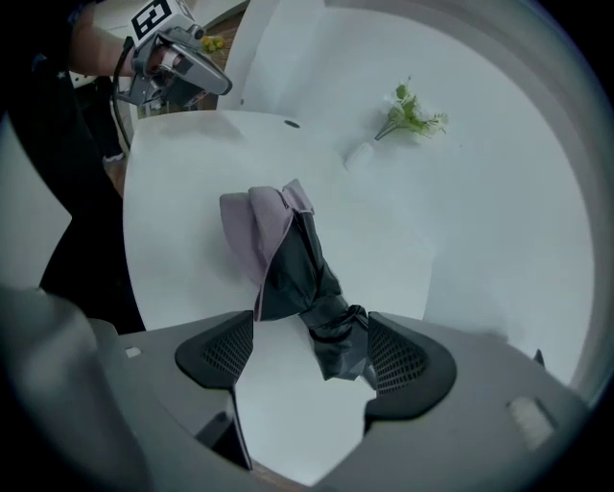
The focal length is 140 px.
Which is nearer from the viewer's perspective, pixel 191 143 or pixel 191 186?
pixel 191 186

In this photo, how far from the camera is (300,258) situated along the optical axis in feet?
0.419

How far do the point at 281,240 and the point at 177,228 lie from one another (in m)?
0.147

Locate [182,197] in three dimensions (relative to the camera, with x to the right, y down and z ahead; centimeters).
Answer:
(-17.8, -6.5, 16.3)

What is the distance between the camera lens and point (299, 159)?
0.336m

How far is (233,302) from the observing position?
0.447 ft

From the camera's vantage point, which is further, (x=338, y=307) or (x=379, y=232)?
(x=379, y=232)

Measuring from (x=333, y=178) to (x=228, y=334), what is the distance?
0.380m

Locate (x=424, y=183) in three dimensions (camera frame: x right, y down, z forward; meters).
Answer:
(0.346, -0.179, 0.343)

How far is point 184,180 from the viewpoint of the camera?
176 millimetres

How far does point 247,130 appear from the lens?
0.323 meters

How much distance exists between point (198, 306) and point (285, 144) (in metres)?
0.412

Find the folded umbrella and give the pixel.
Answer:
(287, 249)

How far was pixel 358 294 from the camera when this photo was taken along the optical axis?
20.8cm

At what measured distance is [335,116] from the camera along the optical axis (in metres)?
0.431

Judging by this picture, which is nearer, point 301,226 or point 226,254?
point 301,226

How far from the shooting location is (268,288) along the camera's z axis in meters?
0.117

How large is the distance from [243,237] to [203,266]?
6.9 centimetres
